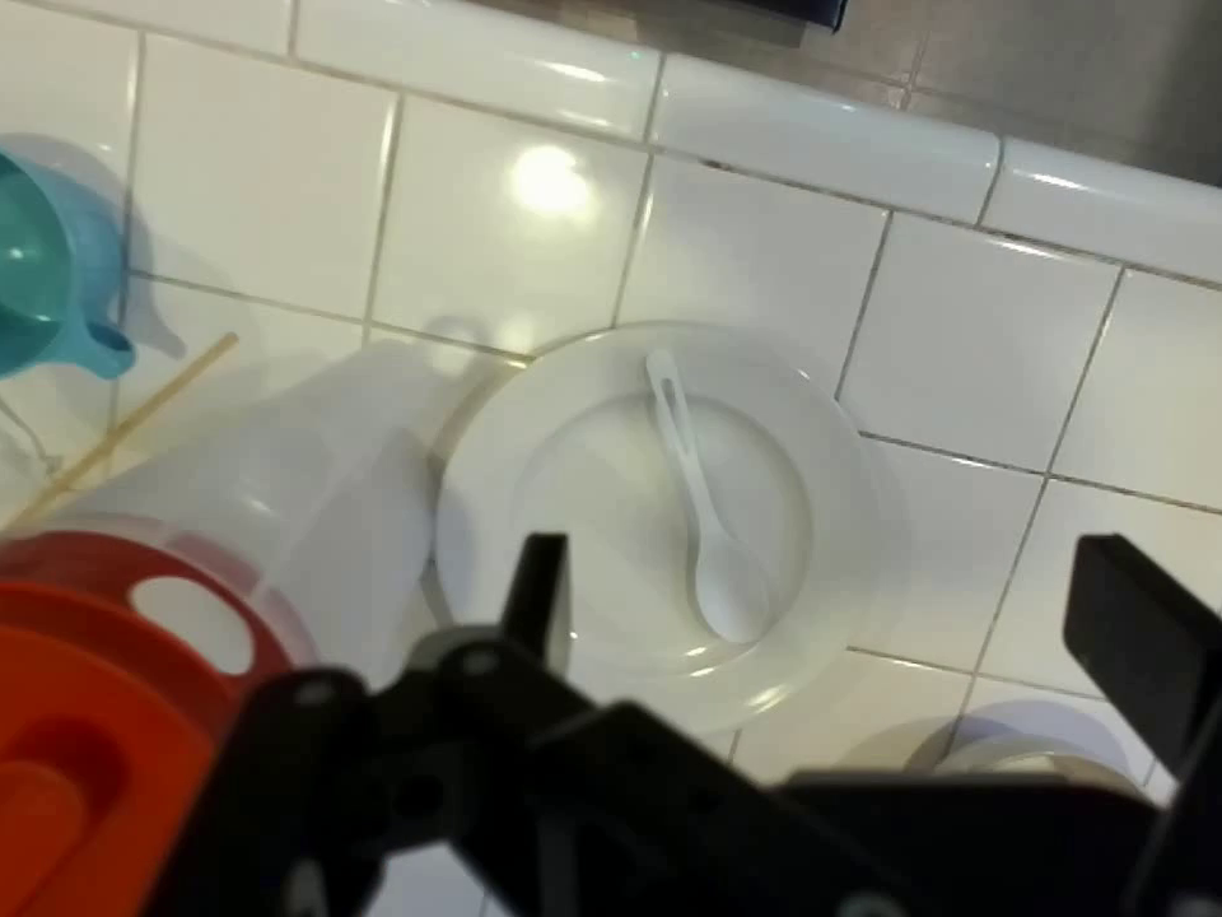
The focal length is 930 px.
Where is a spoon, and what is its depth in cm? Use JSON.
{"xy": [728, 577], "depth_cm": 45.1}
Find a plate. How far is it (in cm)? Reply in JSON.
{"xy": [559, 466], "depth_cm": 44.7}
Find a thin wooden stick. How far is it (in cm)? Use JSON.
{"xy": [196, 367], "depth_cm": 44.0}
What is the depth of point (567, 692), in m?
0.109
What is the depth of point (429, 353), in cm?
44.0
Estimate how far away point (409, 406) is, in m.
0.446
